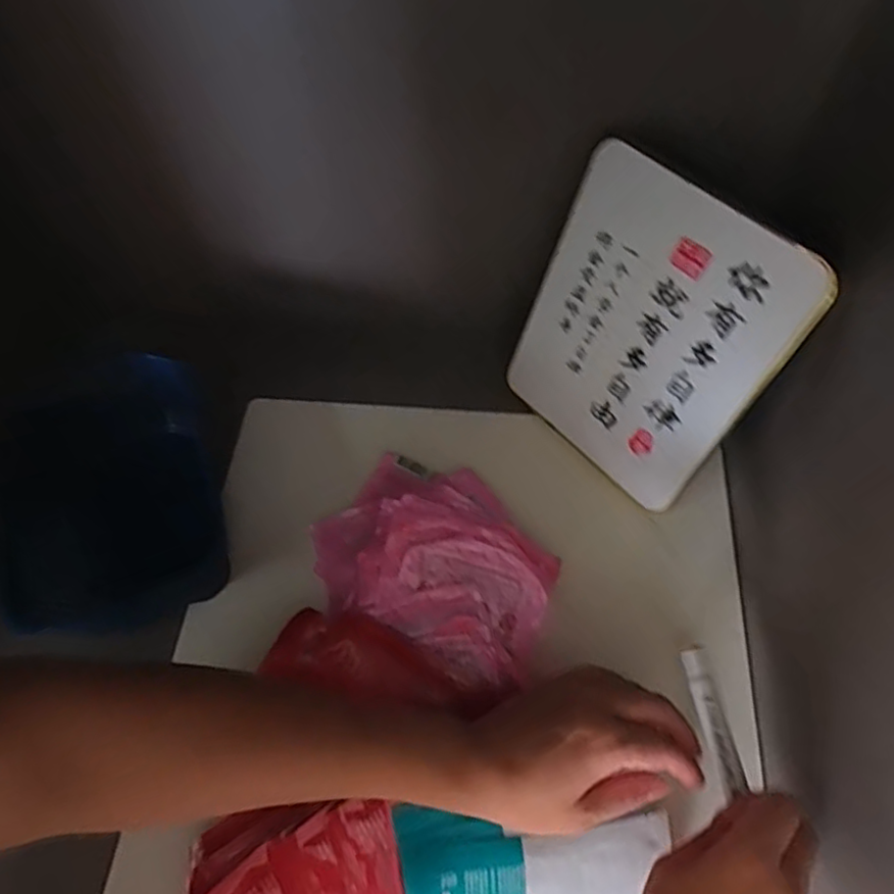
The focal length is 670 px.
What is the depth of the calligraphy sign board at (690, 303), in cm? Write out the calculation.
Opposite edges: (733, 208), (587, 458)
Actual size: about 22.9 cm
Size in the image = sqrt((733 - 587)^2 + (458 - 208)^2) = 290 px
Distance from the camera = focal length * actual size / size in the image = 670 * 22.9 / 290 = 52.9 cm
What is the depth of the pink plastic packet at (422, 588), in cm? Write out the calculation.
Opposite edges: (315, 526), (530, 657)
Actual size: about 20.6 cm
Size in the image = sqrt((530 - 315)^2 + (657 - 526)^2) = 252 px
Distance from the camera = focal length * actual size / size in the image = 670 * 20.6 / 252 = 54.8 cm
